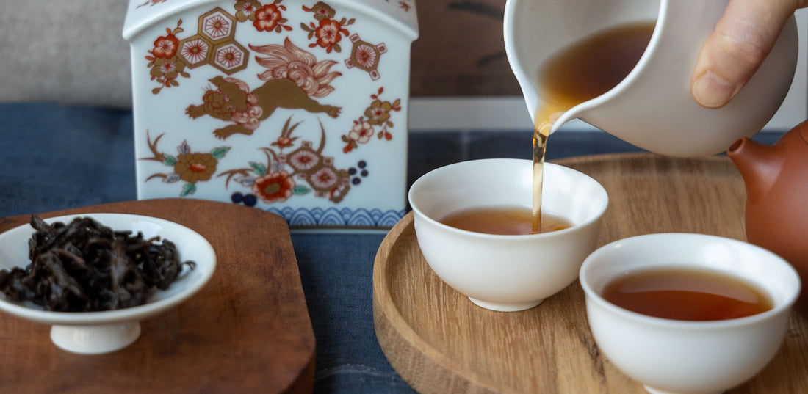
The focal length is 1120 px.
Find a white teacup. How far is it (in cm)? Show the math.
Position in the image: (506, 254)
Opposite edges: (415, 225), (596, 235)
Size in pixels = sqrt((596 - 415)^2 + (235 - 225)^2) = 181 px
Real size: about 6.4 cm
Depth = focal length * real size / size in pixels = 1120 * 6.4 / 181 = 39.6 cm
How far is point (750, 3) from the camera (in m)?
0.36
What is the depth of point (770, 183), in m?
0.39
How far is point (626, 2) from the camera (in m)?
0.43
